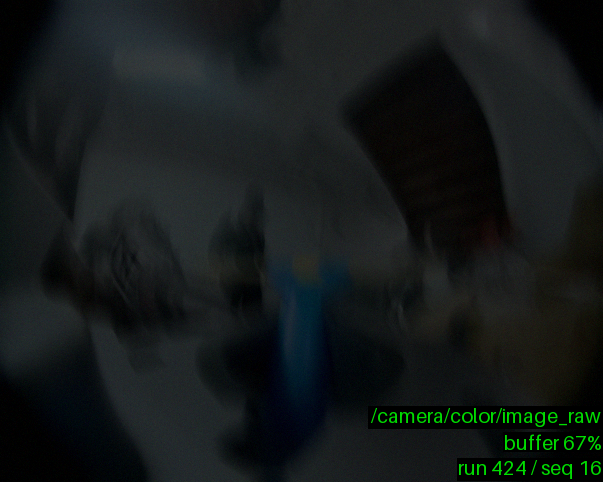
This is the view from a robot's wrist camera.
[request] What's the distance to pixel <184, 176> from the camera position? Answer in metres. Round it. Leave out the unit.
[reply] 1.6
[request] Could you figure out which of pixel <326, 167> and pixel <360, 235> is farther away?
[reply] pixel <360, 235>
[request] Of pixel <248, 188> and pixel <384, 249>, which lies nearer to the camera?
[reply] pixel <248, 188>
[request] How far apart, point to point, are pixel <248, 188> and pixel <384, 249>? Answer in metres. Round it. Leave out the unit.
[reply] 3.5
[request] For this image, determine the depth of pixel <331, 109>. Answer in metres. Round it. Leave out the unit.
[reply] 1.1
